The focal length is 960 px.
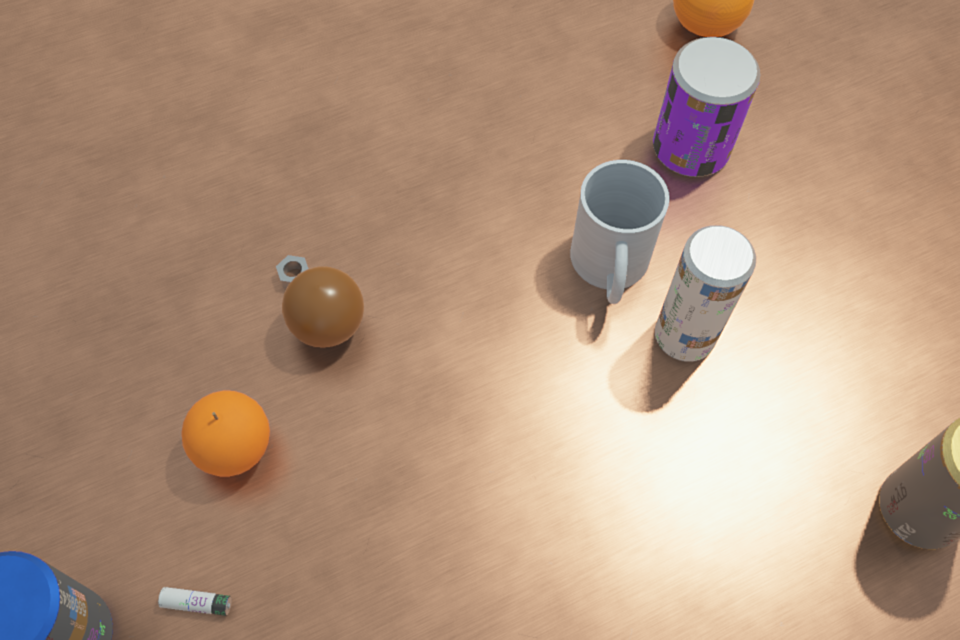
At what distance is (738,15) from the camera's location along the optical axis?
929 millimetres

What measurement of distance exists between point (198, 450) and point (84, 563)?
125mm

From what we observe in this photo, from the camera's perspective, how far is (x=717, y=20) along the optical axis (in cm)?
92.8

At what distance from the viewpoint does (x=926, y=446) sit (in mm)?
683

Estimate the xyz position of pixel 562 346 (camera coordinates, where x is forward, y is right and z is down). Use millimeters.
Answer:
(811, 70, 22)

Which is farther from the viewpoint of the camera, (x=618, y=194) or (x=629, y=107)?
(x=629, y=107)

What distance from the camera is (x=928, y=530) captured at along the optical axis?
699 millimetres

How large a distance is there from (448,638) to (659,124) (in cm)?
48.5

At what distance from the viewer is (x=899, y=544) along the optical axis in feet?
2.411

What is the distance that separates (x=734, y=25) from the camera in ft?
3.078

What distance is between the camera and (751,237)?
0.863 m

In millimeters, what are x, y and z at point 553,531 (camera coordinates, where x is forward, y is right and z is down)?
(737, 57, 163)

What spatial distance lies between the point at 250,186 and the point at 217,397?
24.1cm

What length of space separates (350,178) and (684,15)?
36.6 centimetres

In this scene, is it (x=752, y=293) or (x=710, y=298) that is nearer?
(x=710, y=298)

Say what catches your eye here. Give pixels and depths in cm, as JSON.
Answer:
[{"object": "battery", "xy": [195, 601], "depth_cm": 69.6}, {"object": "mug", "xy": [619, 207], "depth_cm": 84.3}]

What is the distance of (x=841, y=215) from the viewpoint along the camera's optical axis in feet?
2.871
